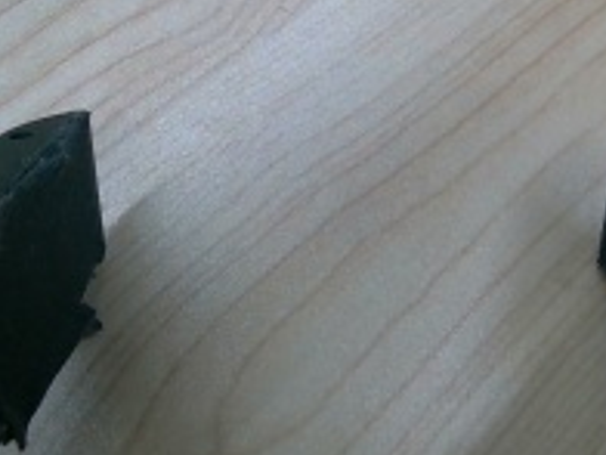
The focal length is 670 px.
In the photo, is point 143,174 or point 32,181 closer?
point 32,181

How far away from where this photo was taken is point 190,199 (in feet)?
0.345

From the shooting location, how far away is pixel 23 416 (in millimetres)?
72

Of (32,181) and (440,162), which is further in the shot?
(440,162)

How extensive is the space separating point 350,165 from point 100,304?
44 millimetres

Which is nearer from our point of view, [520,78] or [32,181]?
[32,181]

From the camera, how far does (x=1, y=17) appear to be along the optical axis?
0.117 metres

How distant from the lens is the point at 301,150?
108mm

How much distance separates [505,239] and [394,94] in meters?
0.030

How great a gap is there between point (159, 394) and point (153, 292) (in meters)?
0.015

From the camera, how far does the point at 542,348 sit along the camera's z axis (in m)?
0.097

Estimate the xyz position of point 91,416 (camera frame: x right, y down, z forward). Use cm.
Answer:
(-2.9, 2.6, 9.5)

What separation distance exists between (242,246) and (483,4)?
6.2 centimetres

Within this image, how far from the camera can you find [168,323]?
0.324ft

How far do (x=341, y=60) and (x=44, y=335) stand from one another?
0.216 feet

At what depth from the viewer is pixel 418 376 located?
96 mm

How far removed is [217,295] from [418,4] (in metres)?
0.063

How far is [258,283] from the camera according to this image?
0.331 ft

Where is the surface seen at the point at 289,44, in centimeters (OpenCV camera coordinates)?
(-0.2, -3.2, 11.5)

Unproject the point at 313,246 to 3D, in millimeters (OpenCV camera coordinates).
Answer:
(2, 3, 103)

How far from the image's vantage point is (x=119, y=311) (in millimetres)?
99
